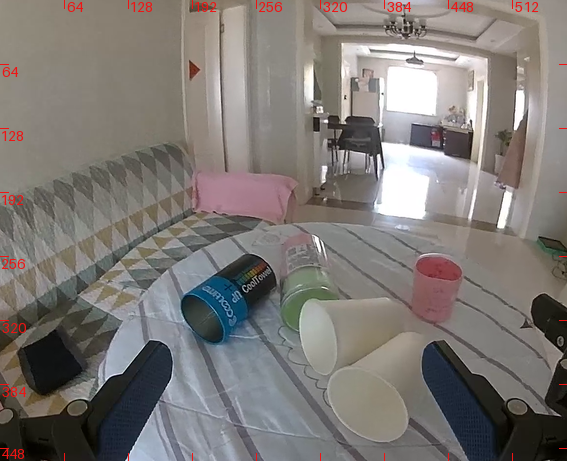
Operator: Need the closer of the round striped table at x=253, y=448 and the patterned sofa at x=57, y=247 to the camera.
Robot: It looks like the round striped table is nearer.
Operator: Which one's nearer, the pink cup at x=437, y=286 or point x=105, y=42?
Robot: I'd say the pink cup at x=437, y=286.
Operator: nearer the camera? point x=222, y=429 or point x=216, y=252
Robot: The closer one is point x=222, y=429.
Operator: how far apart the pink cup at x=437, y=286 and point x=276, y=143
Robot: Just about 2.660 m.
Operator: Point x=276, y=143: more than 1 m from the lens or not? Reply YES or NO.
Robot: YES
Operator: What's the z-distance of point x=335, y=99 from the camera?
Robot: 4.892 m from the camera.
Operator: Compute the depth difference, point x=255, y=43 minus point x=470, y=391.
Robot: The gap is 2.390 m.
